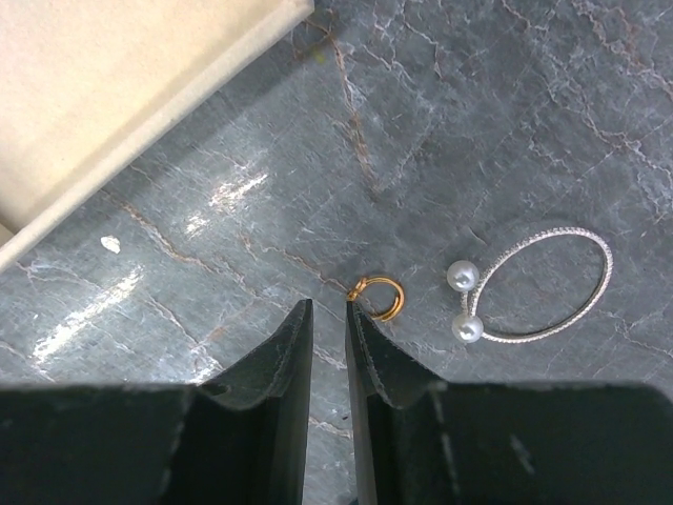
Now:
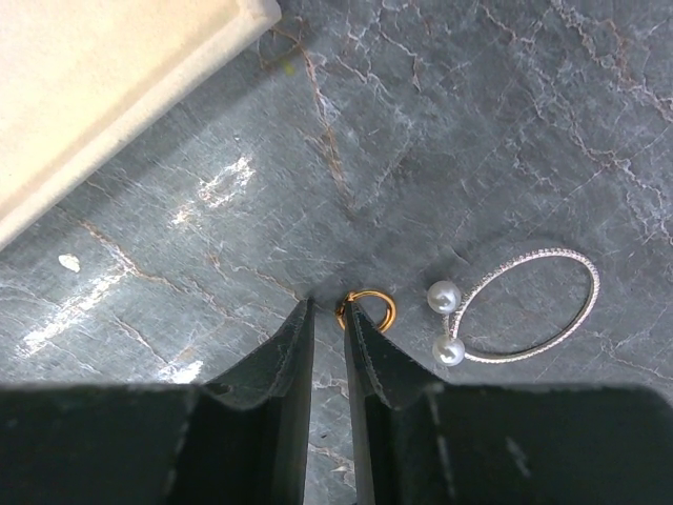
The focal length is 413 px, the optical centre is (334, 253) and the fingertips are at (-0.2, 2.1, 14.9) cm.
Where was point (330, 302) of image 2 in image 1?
[353, 282]
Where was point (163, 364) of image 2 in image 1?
[194, 344]
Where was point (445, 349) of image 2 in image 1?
[463, 327]
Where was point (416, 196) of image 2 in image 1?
[437, 178]
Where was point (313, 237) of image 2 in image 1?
[339, 218]
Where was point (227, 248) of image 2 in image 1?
[258, 229]
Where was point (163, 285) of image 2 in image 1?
[196, 266]
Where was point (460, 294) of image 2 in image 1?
[478, 272]
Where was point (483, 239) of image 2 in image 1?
[500, 220]
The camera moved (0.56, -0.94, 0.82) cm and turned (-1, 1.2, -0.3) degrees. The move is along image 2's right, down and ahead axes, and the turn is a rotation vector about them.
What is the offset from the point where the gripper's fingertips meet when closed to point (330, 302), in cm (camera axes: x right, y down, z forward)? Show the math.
Match in image 1: (353, 282)
Lens distortion: small
Without the rotation = (353, 282) rotated by (1, -1.2, 0.3) degrees = (344, 275)
Disparity in y = 275 − 302 = -27 px
Pixels from centre = 275 − 253 = 22 px
Depth = (focal length × move down − pixels from centre × move ahead) / disparity = (413 × (-0.94) − 22 × 0.82) / (-27) = (-388.22 − 18.04) / (-27) = -406.26 / (-27) = 15.0 cm
Right of the camera = (x − centre x) × depth / focal length = (330 − 334) × 15.0 / 413 = -0.1 cm
Down from the camera = (y − centre y) × depth / focal length = (302 − 253) × 15.0 / 413 = 1.8 cm
Offset = (right, down, depth) − fingertips = (-0.1, 1.8, 15.0) − (-0.2, 2.1, 14.9) = (0.1, -0.3, 0.1) cm
Between the fingers? yes
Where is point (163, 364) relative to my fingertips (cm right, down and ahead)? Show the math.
Match in image 1: (194, 344)
Lens distortion: small
Without the rotation = (194, 344) rotated by (1, -1.2, 0.3) degrees = (184, 336)
Disparity in y = 336 − 364 = -28 px
Pixels from centre = 336 − 253 = 83 px
Depth = (focal length × move down − pixels from centre × move ahead) / disparity = (413 × (-0.94) − 83 × 0.82) / (-28) = (-388.22 − 68.06) / (-28) = -456.28 / (-28) = 16.3 cm
Right of the camera = (x − centre x) × depth / focal length = (163 − 334) × 16.3 / 413 = -6.7 cm
Down from the camera = (y − centre y) × depth / focal length = (364 − 253) × 16.3 / 413 = 4.4 cm
Offset = (right, down, depth) − fingertips = (-6.7, 4.4, 16.3) − (-0.2, 2.1, 14.9) = (-6.5, 2.3, 1.4) cm
Between the fingers? no
